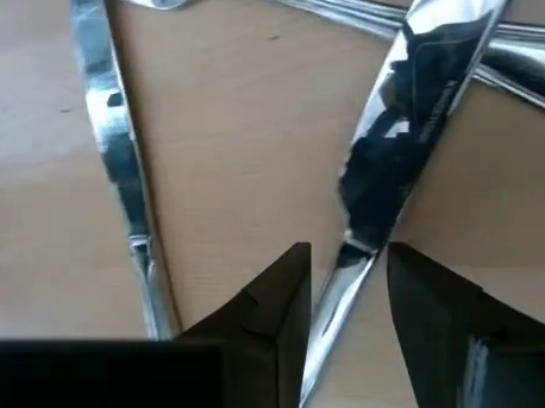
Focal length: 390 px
> Which half of the frame is the better place to drop a tool that must not touch the long knife at (456, 8), right or left? Return JSON.
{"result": "left"}
> If the long knife at (456, 8) is the target, which direction of camera turn would correct the aim, left or right? Return JSON.
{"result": "right"}
